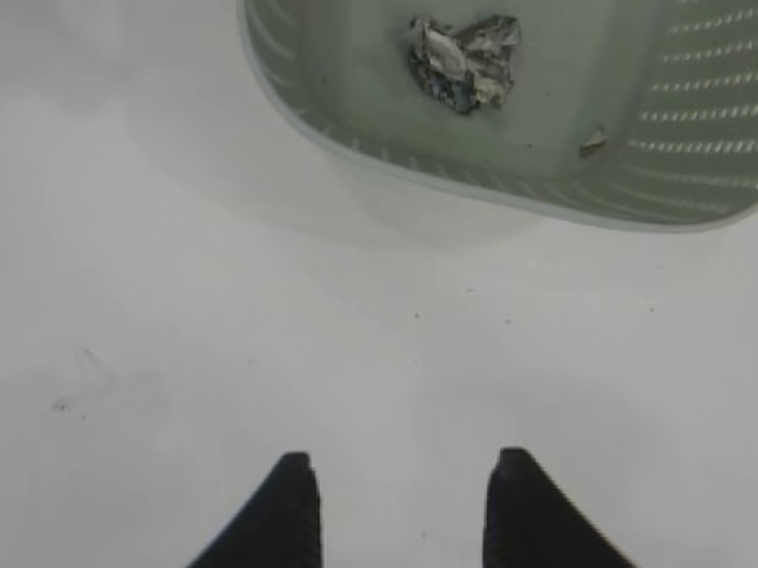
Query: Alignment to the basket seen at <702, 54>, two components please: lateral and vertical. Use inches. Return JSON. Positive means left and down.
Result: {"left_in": -4.0, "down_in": -1.6}
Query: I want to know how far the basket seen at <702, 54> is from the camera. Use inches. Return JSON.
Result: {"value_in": 10.3}
